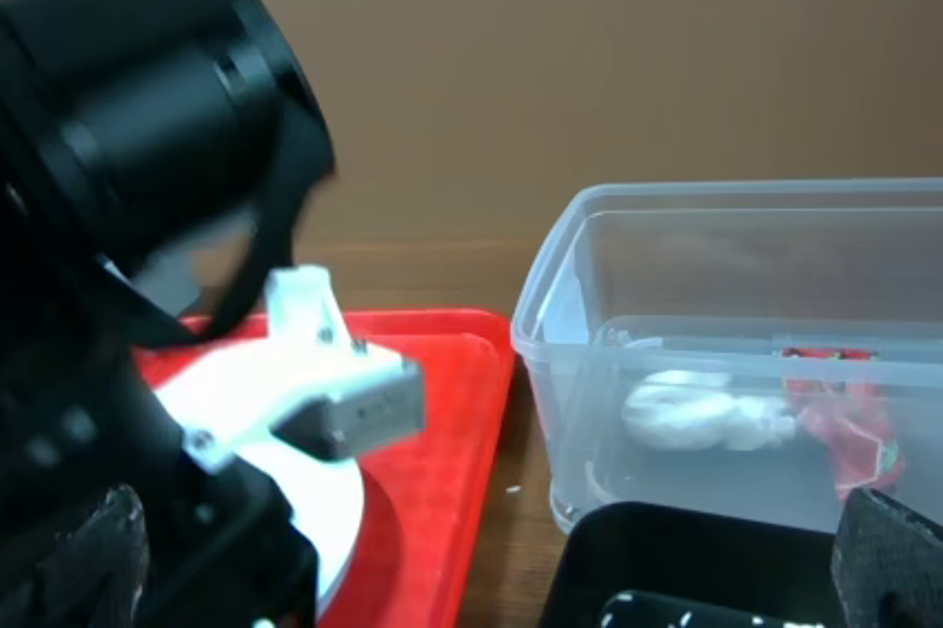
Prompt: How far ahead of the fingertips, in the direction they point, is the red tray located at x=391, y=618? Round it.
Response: approximately 0.14 m

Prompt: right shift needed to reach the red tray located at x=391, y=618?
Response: no

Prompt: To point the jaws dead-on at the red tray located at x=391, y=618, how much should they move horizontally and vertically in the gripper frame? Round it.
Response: 0.04 m to the left, 0.19 m down

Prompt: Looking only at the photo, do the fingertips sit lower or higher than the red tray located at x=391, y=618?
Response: higher

